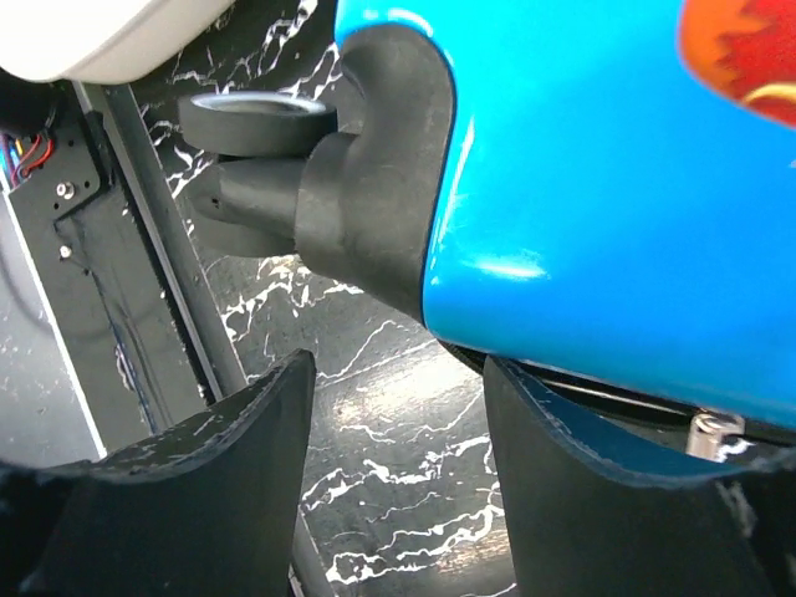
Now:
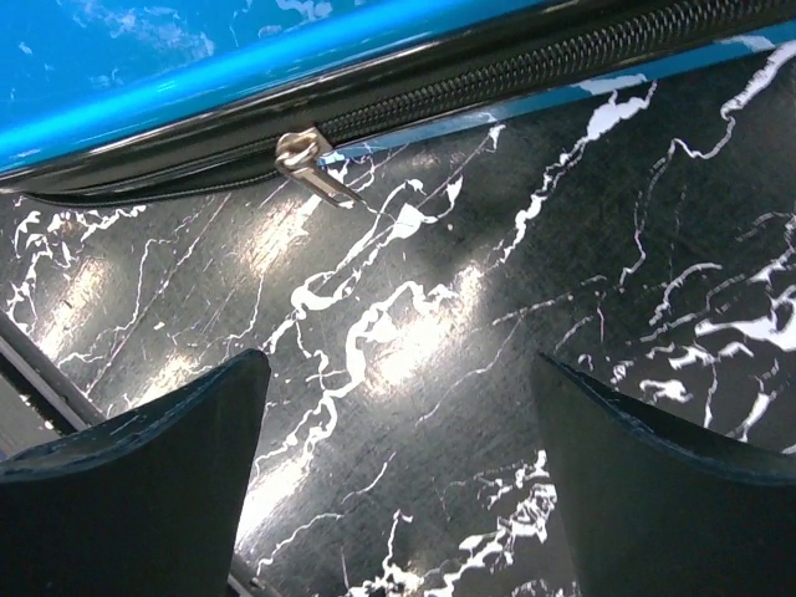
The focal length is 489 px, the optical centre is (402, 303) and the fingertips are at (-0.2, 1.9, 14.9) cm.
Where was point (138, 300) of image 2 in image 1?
[353, 362]
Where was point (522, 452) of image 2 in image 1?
out of view
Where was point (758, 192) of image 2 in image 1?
out of view
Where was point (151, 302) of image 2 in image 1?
[364, 368]
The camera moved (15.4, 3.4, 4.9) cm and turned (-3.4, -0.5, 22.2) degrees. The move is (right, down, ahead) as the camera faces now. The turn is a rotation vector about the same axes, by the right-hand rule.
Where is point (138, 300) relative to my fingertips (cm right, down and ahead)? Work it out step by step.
Same point in image 1: (353, 362)
Lens distortion: small
Without the rotation = (353, 362) rotated by (3.4, 0.5, -22.2) degrees = (378, 347)
Shift in x = 378 - 138 = 240 px
Pixels from centre = 378 - 402 = -24 px
Depth = (focal length · move right - pixels from centre · move ahead) / shift = (489 · 15.4 - (-24) · 4.9) / 240 = (7530.6 - (-117.6)) / 240 = 7648.2 / 240 = 31.9 cm
Right of the camera ≈ -17.4 cm
Down from the camera ≈ -0.2 cm
From the fingertips = (right, down, depth) - fingertips = (-17.4, -0.2, 31.9) - (-0.2, 1.9, 14.9) = (-17.2, -2.1, 17.0) cm
Would closing now pinch that exact spot? no
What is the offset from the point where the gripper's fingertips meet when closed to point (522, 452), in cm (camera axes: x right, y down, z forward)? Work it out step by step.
Same point in image 1: out of view, so can't triangulate
Depth by eye ≈ 27.0 cm
Right of the camera = (x - centre x) · depth / focal length = (522 - 402) · 27.0 / 489 = 6.6 cm
Down from the camera = (y - centre y) · depth / focal length = (452 - 303) · 27.0 / 489 = 8.2 cm
From the fingertips = (right, down, depth) - fingertips = (6.6, 8.2, 27.0) - (-0.2, 1.9, 14.9) = (6.8, 6.3, 12.1) cm
Would closing now pinch that exact spot? no
